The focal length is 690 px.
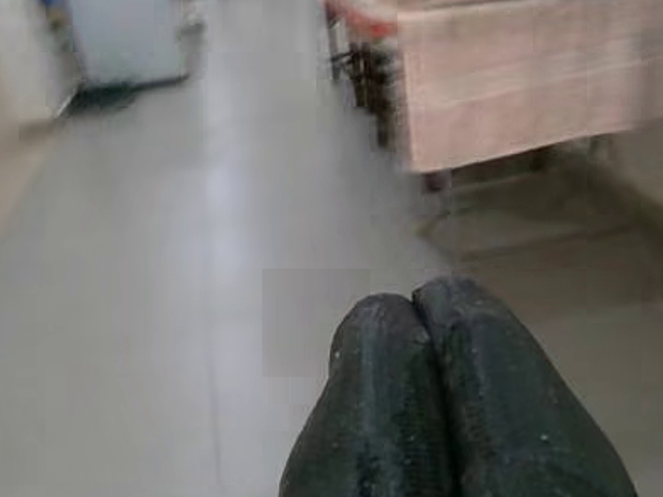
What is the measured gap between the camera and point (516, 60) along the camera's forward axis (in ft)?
3.15

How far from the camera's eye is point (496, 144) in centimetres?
102.2

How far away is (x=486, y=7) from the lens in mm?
930

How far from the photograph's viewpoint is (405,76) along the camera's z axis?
0.95 metres

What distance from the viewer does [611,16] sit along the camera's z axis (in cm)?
94.3

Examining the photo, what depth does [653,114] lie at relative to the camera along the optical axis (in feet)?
3.38

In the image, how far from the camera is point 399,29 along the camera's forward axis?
0.93m

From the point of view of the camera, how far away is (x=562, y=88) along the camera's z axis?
989 mm

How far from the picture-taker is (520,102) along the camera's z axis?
991 mm
